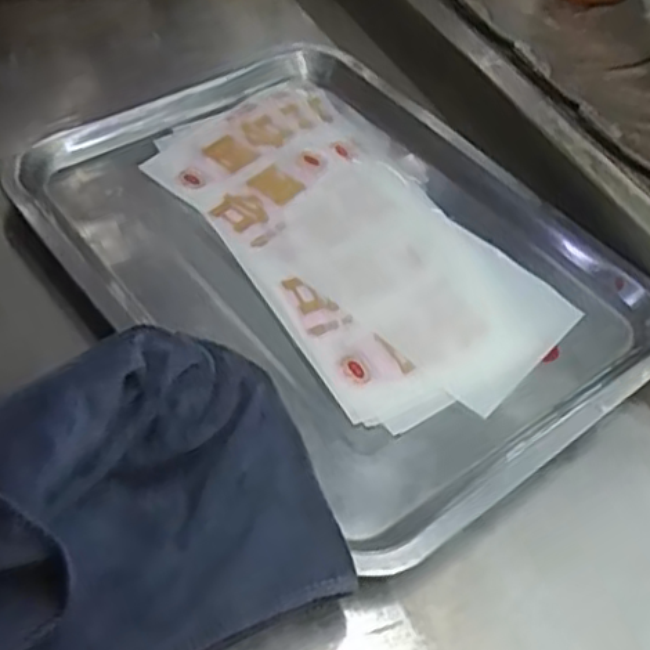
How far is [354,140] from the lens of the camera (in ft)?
1.901

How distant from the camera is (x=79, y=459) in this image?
354 millimetres

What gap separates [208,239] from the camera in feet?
1.667

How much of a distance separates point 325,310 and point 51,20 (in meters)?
0.373

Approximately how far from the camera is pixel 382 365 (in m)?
0.460

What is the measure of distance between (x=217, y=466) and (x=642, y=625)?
0.657ft

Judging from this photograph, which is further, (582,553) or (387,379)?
(387,379)

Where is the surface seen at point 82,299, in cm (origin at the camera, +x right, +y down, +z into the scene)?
(-13.7, -1.5, 49.1)

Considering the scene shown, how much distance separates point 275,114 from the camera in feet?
1.957

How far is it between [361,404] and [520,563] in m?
0.108

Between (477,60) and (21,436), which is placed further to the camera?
(477,60)

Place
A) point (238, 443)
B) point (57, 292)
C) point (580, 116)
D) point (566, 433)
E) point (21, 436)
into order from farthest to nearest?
point (580, 116)
point (57, 292)
point (566, 433)
point (238, 443)
point (21, 436)

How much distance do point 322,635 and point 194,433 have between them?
102 millimetres

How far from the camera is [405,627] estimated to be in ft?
1.229

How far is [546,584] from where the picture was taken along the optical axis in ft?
1.293

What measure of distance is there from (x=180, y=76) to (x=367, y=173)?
0.518 ft

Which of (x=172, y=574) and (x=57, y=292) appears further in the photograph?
(x=57, y=292)

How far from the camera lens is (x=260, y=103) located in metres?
0.605

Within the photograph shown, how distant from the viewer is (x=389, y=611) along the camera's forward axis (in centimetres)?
37.8

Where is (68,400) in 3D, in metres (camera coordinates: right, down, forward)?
(-0.102, 0.030, 0.348)

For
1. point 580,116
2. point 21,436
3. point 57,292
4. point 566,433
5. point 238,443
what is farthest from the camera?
point 580,116

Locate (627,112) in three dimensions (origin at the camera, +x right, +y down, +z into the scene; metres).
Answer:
(0.207, -0.145, 0.578)

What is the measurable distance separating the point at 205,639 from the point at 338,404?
14.0 cm
